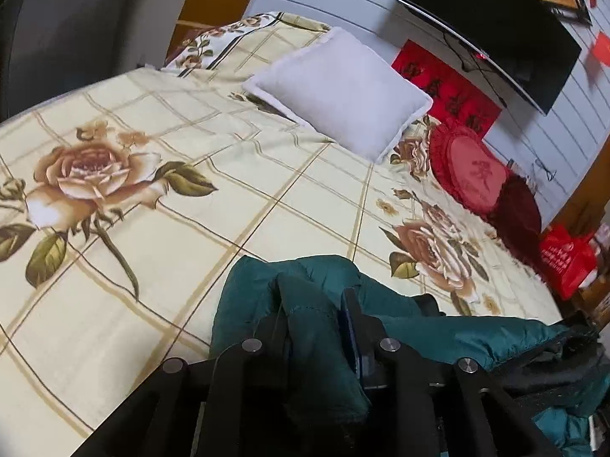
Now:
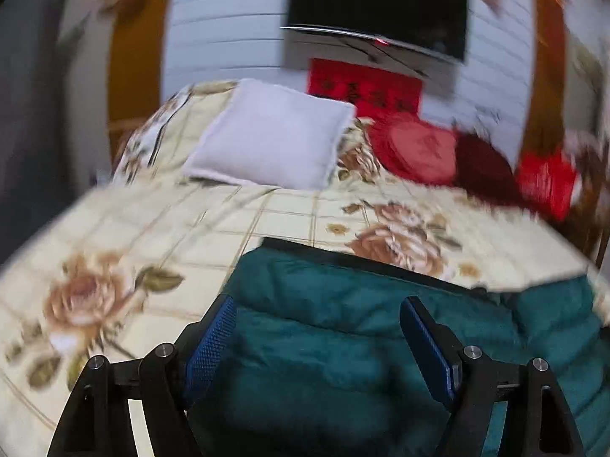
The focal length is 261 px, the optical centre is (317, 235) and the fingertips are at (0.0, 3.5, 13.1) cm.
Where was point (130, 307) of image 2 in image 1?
[140, 200]
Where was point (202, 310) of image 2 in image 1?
[226, 232]
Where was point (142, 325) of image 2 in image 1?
[147, 225]
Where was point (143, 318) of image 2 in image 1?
[151, 216]
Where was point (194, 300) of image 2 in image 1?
[221, 217]
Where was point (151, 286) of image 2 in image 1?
[174, 184]
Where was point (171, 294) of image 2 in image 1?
[195, 201]
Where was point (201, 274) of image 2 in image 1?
[238, 193]
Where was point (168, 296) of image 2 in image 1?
[190, 202]
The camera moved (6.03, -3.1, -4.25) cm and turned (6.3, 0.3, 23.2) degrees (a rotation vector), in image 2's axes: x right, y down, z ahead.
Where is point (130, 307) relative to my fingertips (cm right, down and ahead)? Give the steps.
Same point in image 1: (140, 200)
Lens distortion: too large to triangulate
Estimated depth ≈ 24.9 cm
Right of the camera ≈ -22.8 cm
Down from the camera ≈ 8.8 cm
Offset = (right, down, depth) - fingertips = (-22.8, 8.8, 24.9) - (0.0, 3.5, 13.1) = (-22.8, 5.3, 11.8) cm
Between the fingers? no
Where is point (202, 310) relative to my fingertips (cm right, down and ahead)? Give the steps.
Same point in image 1: (226, 232)
Lens distortion: too large to triangulate
Estimated depth ≈ 27.2 cm
Right of the camera ≈ -13.4 cm
Down from the camera ≈ 8.7 cm
Offset = (right, down, depth) - fingertips = (-13.4, 8.7, 27.2) - (0.0, 3.5, 13.1) = (-13.4, 5.2, 14.1) cm
Between the fingers? no
